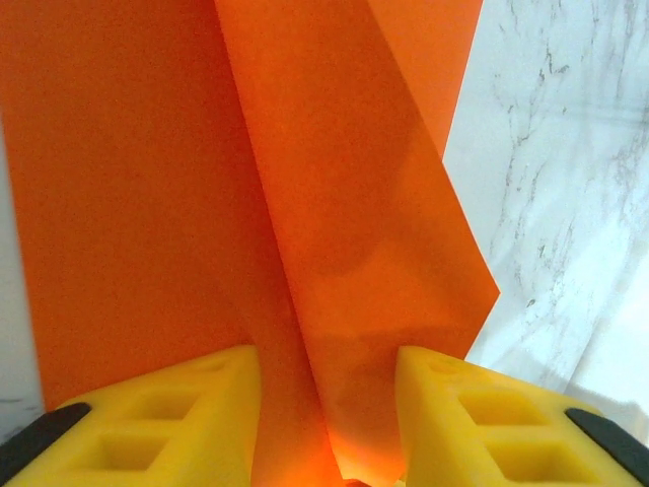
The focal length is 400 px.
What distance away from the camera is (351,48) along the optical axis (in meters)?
0.074

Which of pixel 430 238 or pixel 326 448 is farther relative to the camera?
pixel 326 448

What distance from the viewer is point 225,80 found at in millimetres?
68

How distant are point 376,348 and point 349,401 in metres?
0.019

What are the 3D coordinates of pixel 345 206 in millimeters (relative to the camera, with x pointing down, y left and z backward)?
(-7, -5, -84)

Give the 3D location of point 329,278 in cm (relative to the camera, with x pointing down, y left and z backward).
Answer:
(0.8, -0.1, -9.0)

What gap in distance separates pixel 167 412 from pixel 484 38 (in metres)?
0.124

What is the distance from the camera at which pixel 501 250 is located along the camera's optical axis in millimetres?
183

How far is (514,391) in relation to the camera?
0.226 ft

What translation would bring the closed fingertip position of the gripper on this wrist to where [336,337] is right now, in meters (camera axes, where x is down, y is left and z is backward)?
(-0.006, -0.002, -0.001)

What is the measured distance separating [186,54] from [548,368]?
452 millimetres

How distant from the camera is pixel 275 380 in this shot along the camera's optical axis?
0.100 metres

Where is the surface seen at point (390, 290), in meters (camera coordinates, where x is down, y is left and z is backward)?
(0.011, -0.016, -0.093)

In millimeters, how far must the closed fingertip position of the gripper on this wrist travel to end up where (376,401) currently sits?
21

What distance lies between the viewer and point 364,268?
0.090 metres

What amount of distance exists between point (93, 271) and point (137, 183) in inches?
0.59

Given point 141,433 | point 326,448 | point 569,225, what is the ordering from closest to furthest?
1. point 141,433
2. point 326,448
3. point 569,225

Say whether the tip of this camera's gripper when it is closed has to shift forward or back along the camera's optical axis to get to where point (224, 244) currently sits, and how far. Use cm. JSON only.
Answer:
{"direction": "back", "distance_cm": 1.9}

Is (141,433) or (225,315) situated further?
(225,315)

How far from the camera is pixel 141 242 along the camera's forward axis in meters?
0.064

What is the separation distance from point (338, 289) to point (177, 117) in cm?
4.9

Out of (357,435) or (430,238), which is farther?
(357,435)

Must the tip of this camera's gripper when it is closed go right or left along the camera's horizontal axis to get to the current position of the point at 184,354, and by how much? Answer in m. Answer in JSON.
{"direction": "left", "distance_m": 0.028}

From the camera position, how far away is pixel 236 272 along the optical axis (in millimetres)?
81

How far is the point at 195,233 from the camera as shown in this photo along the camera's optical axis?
71 mm

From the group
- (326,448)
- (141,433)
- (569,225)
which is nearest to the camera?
(141,433)

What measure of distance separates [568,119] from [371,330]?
16.0 cm
